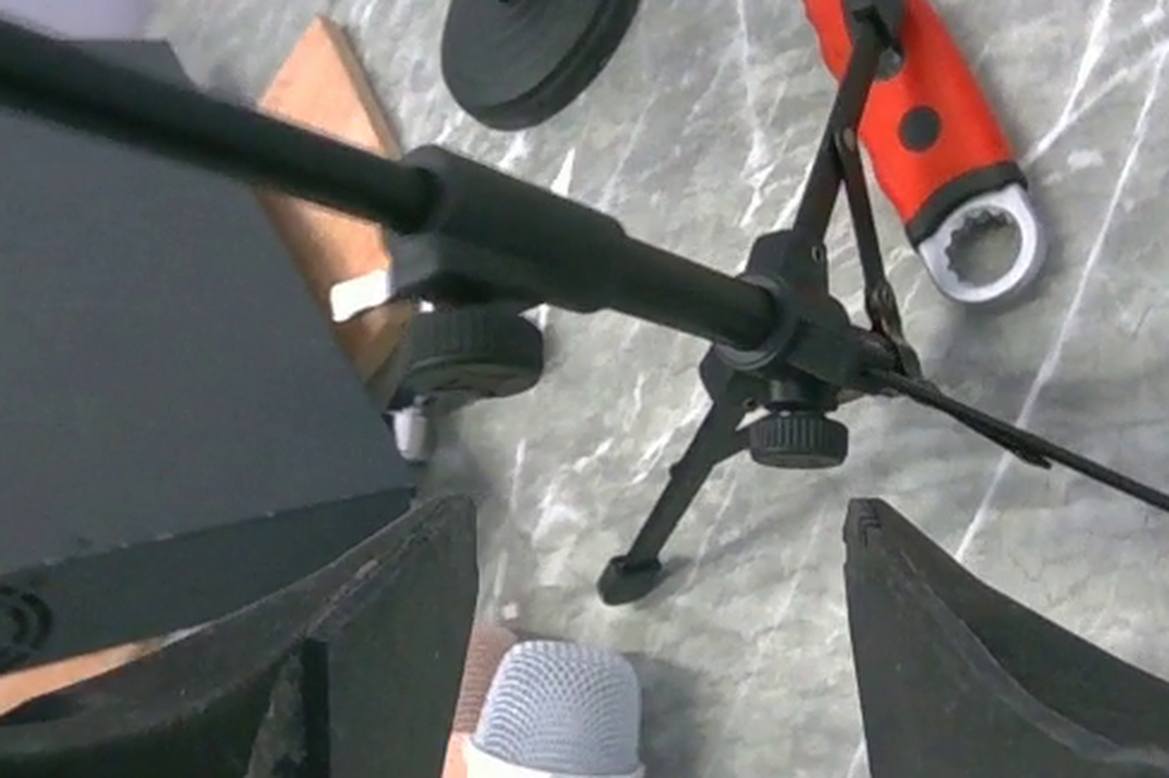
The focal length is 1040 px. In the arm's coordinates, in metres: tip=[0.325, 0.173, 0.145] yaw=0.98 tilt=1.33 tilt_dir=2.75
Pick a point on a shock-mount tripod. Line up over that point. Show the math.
Shock-mount tripod: at (497, 240)
Spot straight below the gripper: (1025, 632)
Error right in the picture: about -0.016 m
Error up in the picture: about 0.042 m
Picture right, in the arm's axes = (cos(yaw), sin(yaw)) = (cos(0.98), sin(0.98)) = (0.557, 0.830)
Picture up, in the arm's axes = (-sin(yaw), cos(yaw)) = (-0.830, 0.557)
Move = error right * picture right + error up * picture up = -0.016 * (0.557, 0.830) + 0.042 * (-0.830, 0.557) = (-0.044, 0.010) m
Goal = tip + move = (0.325, 0.173) + (-0.044, 0.010) = (0.281, 0.183) m
Length of the move = sqrt((-0.044)^2 + 0.010^2) = 0.045 m
Lined up already (within 0.02 m)? 0.045 >= 0.02, so no
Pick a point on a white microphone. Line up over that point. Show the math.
White microphone: at (554, 767)
Spot straight below the gripper: (1025, 632)
Error right in the picture: about -0.114 m
Error up in the picture: about -0.029 m
Picture right, in the arm's axes = (cos(yaw), sin(yaw)) = (cos(0.98), sin(0.98)) = (0.557, 0.830)
Picture up, in the arm's axes = (-sin(yaw), cos(yaw)) = (-0.830, 0.557)
Move = error right * picture right + error up * picture up = -0.114 * (0.557, 0.830) + (-0.029) * (-0.830, 0.557) = (-0.039, -0.111) m
Goal = tip + move = (0.325, 0.173) + (-0.039, -0.111) = (0.286, 0.062) m
Length of the move = sqrt((-0.039)^2 + (-0.111)^2) = 0.118 m
Lined up already (within 0.02 m)? 0.118 >= 0.02, so no
